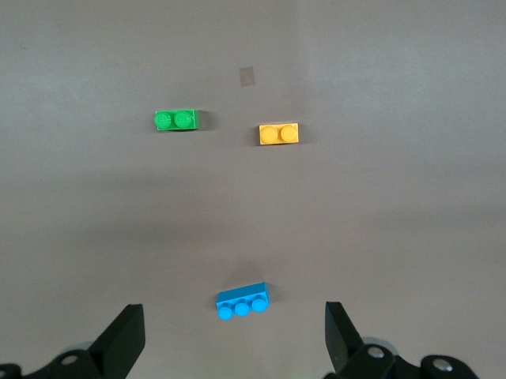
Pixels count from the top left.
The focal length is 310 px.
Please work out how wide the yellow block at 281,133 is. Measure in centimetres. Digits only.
3.2
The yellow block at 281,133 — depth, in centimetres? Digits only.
49.3
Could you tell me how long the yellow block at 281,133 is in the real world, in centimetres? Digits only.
6.1
